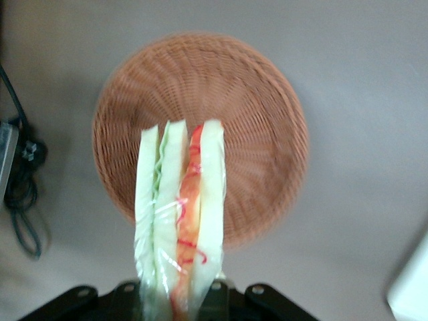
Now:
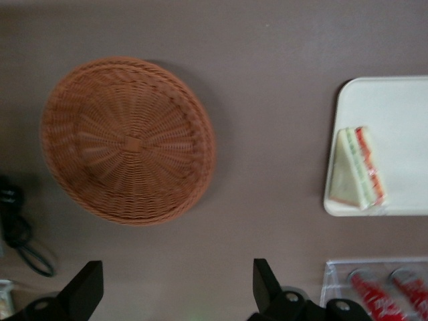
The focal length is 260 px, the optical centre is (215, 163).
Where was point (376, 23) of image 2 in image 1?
out of view
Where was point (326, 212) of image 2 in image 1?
[385, 312]
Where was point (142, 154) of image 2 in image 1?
hidden
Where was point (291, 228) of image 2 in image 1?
[335, 313]
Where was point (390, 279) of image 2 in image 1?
out of view
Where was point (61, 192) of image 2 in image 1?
[90, 168]
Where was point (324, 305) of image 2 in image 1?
on the gripper
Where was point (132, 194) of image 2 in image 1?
hidden
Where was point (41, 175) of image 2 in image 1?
[76, 141]
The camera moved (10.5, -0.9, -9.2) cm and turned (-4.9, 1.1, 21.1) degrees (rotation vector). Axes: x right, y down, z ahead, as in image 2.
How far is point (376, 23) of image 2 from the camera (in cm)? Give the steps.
Same point in image 1: out of view, so can't triangulate
Estimated depth: about 41.4 cm
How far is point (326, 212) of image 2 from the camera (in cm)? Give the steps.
Same point in image 1: (385, 312)
Lens distortion: small
Corrected for the turn = (385, 312) rotated by (4.9, -1.1, -21.1) degrees = (409, 217)
Disparity in x = 409 - 326 = 83 px
Pixels from centre = 409 - 215 = 194 px
Depth = (focal length * move right - pixels from centre * move ahead) / disparity = (260 * 10.5 - 194 * (-9.2)) / 83 = (2730 - (-1784.8)) / 83 = 4514.8 / 83 = 54.4 cm
